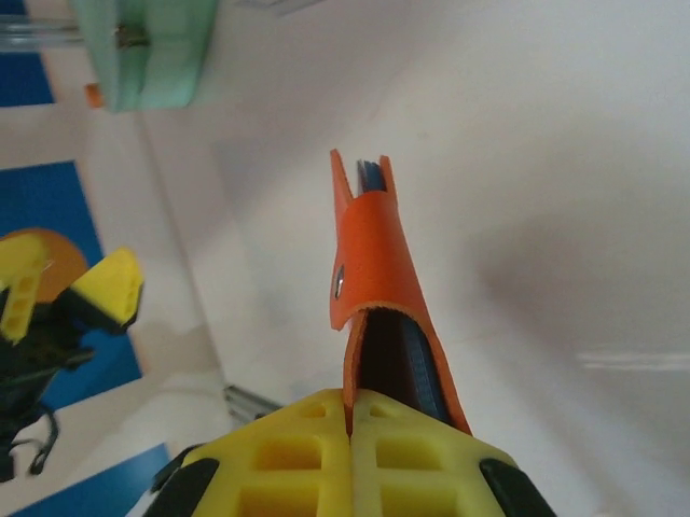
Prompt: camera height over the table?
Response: 149 millimetres

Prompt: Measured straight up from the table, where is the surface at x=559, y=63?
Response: 0 millimetres

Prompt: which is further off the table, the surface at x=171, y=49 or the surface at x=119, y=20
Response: The surface at x=119, y=20

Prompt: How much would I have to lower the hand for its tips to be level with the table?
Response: 111 millimetres

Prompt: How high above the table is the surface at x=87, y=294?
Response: 161 millimetres

